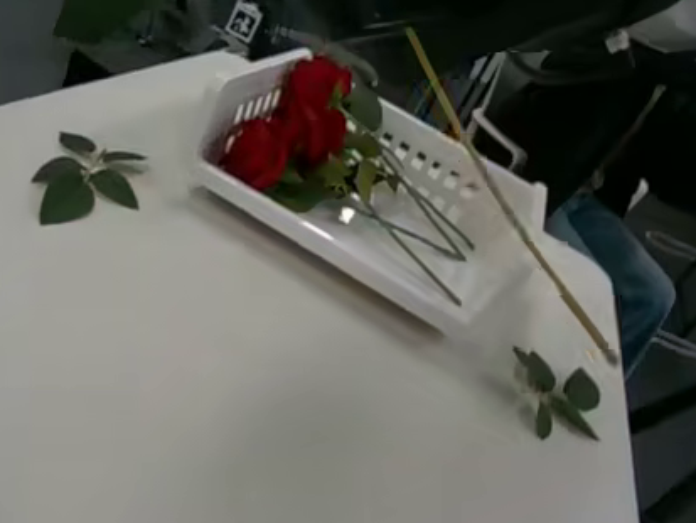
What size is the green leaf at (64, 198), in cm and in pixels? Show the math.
Real size ~ 4.7 cm
Edges: (42, 201), (92, 195)
Apparent size = sqrt((92 - 42)**2 + (201 - 195)**2) = 50 px
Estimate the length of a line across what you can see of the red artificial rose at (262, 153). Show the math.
Real size ~ 6.2 cm
Edges: (235, 138), (285, 166)
Apparent size = sqrt((285 - 235)**2 + (166 - 138)**2) = 57 px
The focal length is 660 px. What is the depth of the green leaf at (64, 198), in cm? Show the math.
Distance from the camera = focal length * real size / apparent size = 660 * 4.7 / 50 = 62.0 cm
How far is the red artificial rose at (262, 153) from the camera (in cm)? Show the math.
Distance from the camera = focal length * real size / apparent size = 660 * 6.2 / 57 = 71.8 cm
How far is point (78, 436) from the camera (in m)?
0.409
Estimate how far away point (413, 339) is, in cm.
64.8
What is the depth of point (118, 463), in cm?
40.5
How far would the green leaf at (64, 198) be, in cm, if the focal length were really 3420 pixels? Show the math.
Distance from the camera = focal length * real size / apparent size = 3420 * 4.7 / 50 = 321.5 cm
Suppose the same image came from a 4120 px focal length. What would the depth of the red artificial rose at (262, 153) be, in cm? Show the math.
Distance from the camera = focal length * real size / apparent size = 4120 * 6.2 / 57 = 448.1 cm
